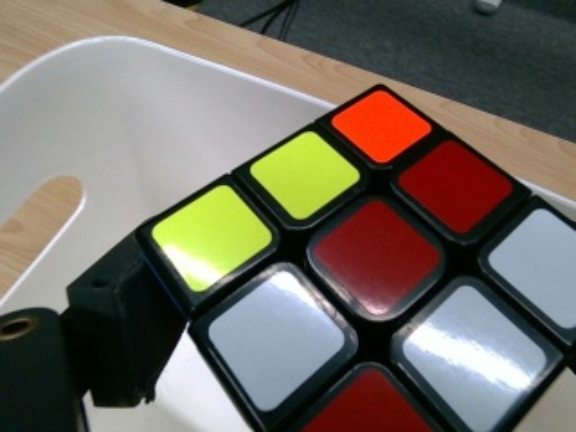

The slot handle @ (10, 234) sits thirty centimetres from the camera.
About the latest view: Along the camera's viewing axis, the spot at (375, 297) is six centimetres out.
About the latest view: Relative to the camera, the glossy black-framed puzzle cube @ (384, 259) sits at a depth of seven centimetres.
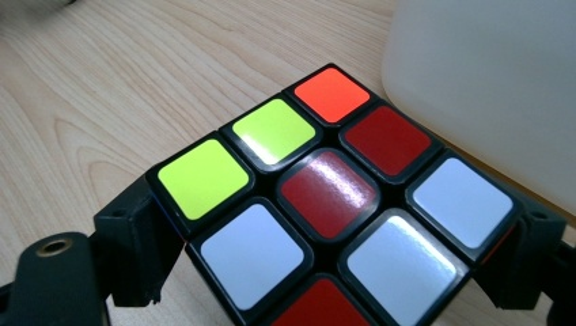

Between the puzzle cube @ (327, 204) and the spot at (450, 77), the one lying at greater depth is the spot at (450, 77).
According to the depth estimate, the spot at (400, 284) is six centimetres from the camera.
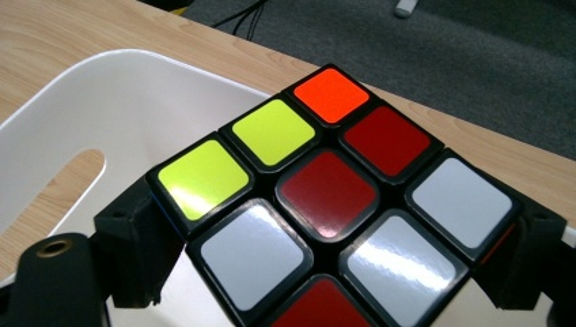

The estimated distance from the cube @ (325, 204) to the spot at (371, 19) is one hundred forty-two centimetres.
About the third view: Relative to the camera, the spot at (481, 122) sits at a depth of one hundred seven centimetres.
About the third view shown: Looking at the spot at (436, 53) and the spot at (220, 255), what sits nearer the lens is the spot at (220, 255).
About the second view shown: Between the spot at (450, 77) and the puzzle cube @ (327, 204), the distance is nine centimetres.
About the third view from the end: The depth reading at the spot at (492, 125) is twenty-nine centimetres.
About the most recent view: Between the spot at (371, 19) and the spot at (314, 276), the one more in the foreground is the spot at (314, 276).
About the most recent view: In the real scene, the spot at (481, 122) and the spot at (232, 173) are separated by one hundred twenty-four centimetres, point to point.
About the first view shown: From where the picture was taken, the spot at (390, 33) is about one hundred twenty-two centimetres away.
